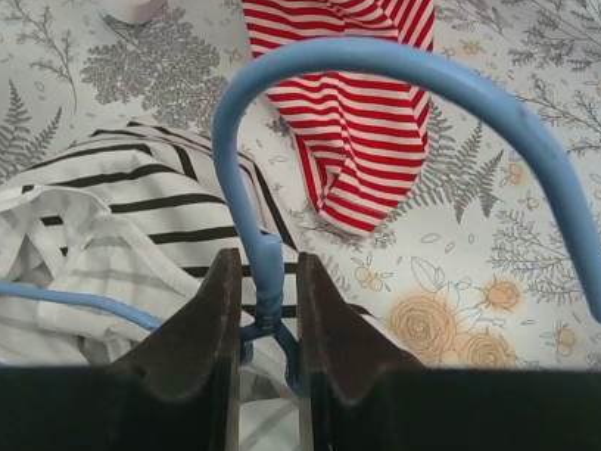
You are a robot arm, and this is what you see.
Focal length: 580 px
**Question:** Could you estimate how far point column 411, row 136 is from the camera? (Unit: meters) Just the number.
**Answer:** 0.364

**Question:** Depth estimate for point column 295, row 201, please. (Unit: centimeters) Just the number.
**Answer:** 37.6

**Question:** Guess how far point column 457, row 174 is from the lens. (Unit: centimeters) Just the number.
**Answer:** 38.4

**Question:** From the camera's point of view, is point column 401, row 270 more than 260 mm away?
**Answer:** yes

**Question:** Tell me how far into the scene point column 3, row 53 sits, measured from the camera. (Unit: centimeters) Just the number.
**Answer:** 39.5

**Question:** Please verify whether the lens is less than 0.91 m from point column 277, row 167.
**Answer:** yes

